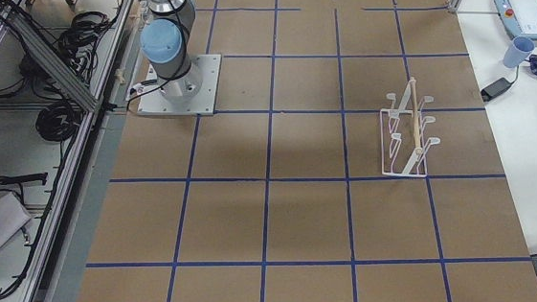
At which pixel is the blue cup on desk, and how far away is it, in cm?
(522, 46), 131.2 cm
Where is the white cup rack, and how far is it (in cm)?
(405, 146), 110.7 cm
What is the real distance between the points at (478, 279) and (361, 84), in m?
0.677
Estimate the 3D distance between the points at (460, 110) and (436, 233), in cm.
43.0
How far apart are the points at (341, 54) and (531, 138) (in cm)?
71.9
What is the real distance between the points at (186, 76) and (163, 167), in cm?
29.8
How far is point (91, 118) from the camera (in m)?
1.950
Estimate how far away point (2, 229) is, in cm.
159.8
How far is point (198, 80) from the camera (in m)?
1.200
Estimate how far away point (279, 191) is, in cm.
104.3
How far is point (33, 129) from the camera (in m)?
1.880
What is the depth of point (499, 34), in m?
1.448
